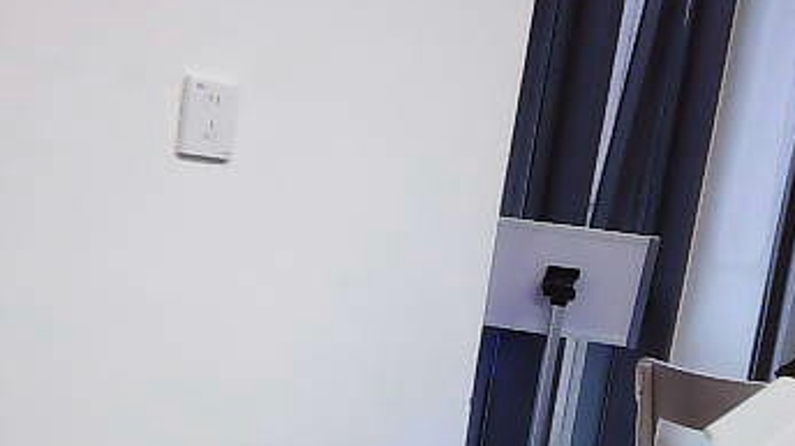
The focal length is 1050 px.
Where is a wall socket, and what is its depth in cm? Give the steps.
Position in the image: (206, 119)
Endpoints: (202, 160), (212, 79)
Size in pixels = sqrt((212 - 202)**2 + (160 - 79)**2) = 82 px
Actual size ~ 9.2 cm
Depth = focal length * actual size / size in pixels = 1050 * 9.2 / 82 = 117.8 cm
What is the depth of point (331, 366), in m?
1.543
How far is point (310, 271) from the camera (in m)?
1.447
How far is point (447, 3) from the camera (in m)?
1.569
